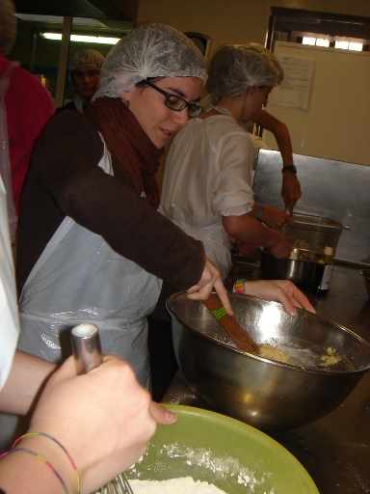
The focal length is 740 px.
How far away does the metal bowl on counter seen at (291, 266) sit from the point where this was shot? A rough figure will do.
248 cm

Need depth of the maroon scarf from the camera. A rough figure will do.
176 cm

